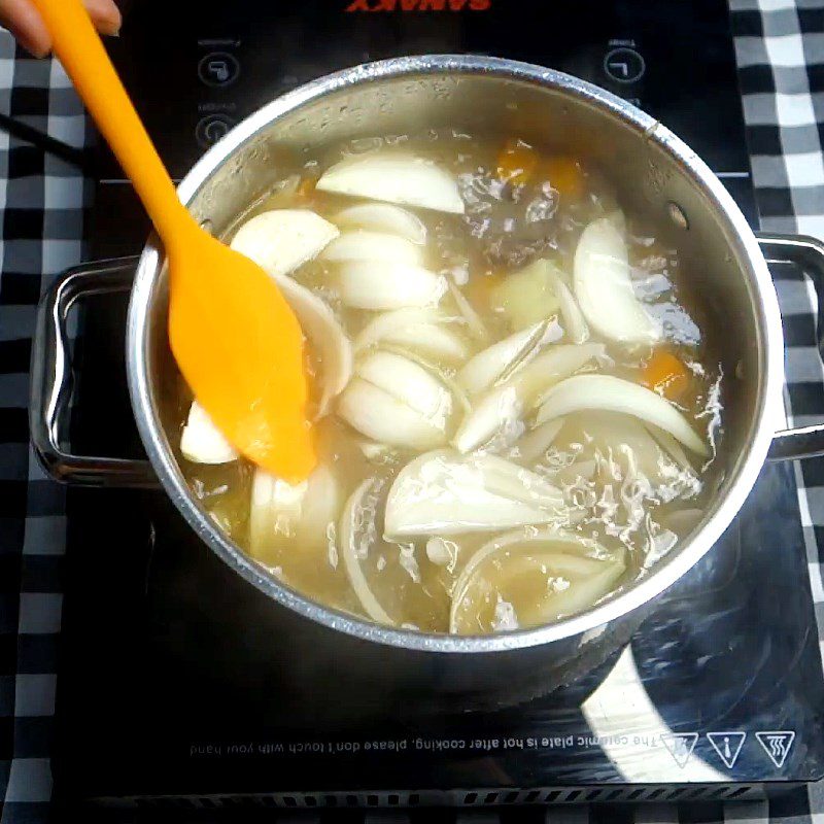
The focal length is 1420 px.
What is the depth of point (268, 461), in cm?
51.3
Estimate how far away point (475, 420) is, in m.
0.517
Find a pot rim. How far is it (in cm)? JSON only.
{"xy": [518, 637], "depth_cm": 45.7}
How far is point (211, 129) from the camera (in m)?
0.595
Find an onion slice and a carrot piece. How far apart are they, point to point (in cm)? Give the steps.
Onion slice: at (469, 496), depth: about 50.8 cm
Carrot piece: at (665, 375), depth: about 53.4 cm
Gap in the image plane: about 8.7 cm
Depth gap = 53.4 - 50.8 = 2.6 cm
Straight-line distance = sqrt(gap in the image plane^2 + depth gap^2) = sqrt(8.7^2 + 2.6^2) = 9.1 cm
